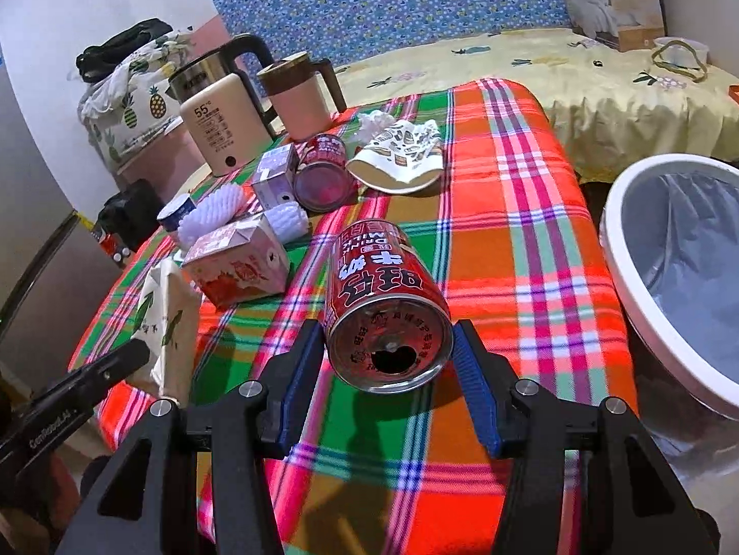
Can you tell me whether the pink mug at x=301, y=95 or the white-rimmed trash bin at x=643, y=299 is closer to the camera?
the white-rimmed trash bin
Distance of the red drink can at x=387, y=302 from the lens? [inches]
4.0 inches
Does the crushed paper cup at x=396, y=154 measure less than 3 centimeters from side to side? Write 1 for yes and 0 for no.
0
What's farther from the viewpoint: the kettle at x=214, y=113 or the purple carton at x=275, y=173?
the kettle
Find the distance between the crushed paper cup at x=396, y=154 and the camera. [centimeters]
27.7 centimeters
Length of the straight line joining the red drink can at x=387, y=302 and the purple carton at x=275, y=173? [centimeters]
20.7 centimeters
